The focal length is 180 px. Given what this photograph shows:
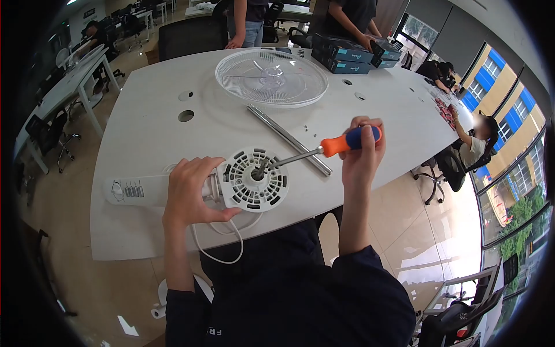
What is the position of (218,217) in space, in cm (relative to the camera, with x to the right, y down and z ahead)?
(-10.7, 8.9, 25.5)

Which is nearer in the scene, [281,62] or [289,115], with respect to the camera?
[289,115]

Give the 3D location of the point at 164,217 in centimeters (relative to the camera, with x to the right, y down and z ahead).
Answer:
(-21.6, 10.2, 25.1)

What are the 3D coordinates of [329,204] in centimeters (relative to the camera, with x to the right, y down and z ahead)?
(12.1, 12.2, 48.2)

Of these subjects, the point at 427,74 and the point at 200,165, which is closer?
the point at 200,165

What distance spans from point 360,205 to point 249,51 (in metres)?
0.789

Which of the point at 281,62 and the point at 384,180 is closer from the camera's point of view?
the point at 384,180

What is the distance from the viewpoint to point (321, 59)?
0.900 m

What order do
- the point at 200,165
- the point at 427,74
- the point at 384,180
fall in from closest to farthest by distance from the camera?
the point at 200,165
the point at 384,180
the point at 427,74

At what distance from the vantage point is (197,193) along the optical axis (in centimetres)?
25.4

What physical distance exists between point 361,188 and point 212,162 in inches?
9.97

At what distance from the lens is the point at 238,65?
692mm

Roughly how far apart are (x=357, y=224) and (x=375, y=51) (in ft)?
3.744

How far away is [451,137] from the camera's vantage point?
86.9 cm

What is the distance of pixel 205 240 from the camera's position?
0.341 m

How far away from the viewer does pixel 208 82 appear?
0.639 meters

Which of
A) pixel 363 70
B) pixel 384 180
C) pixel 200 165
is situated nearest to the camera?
pixel 200 165

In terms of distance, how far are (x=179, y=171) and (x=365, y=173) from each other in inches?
11.88

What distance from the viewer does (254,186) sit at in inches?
11.63

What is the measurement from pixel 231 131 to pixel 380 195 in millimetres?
1344

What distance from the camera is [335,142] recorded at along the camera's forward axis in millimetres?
242

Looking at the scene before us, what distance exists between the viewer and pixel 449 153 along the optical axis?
1.125 m

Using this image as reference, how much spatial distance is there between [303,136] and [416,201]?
153.6 centimetres
